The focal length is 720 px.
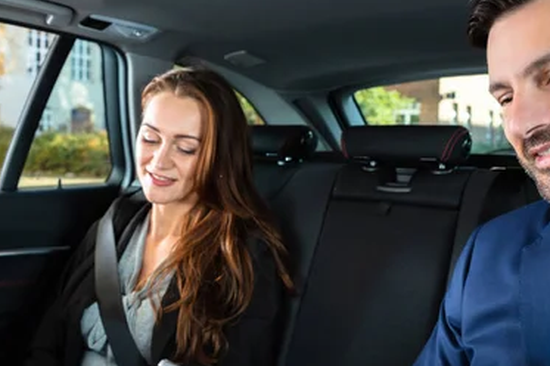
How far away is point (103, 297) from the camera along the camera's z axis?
1.88 m

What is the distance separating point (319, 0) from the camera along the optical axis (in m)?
2.22

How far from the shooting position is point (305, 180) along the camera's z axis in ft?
7.58

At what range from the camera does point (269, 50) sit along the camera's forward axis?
2.80 metres

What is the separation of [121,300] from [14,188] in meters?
0.86

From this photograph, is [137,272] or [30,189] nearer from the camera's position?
[137,272]

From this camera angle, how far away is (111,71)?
281 cm

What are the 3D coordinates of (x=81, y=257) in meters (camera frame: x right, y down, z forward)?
(-0.56, 0.22, 2.10)

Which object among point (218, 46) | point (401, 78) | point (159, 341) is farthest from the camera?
point (401, 78)

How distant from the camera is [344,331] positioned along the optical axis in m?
1.96

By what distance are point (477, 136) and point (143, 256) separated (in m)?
1.33

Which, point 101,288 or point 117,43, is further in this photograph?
point 117,43

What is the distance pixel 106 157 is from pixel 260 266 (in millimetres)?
1256

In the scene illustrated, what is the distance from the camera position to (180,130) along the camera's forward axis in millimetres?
1938

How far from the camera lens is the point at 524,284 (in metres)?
1.22

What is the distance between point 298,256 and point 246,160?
0.34 metres

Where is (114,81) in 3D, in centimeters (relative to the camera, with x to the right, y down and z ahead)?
(-63, -39, 283)

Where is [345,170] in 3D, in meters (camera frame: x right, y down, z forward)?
(0.22, -0.04, 2.26)

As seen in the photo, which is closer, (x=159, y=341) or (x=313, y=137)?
(x=159, y=341)

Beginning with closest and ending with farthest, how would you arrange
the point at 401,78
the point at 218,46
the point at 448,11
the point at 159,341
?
1. the point at 159,341
2. the point at 448,11
3. the point at 218,46
4. the point at 401,78

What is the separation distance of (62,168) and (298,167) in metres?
0.93

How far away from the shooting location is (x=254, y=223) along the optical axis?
6.50ft

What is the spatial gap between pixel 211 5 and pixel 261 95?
1005 mm
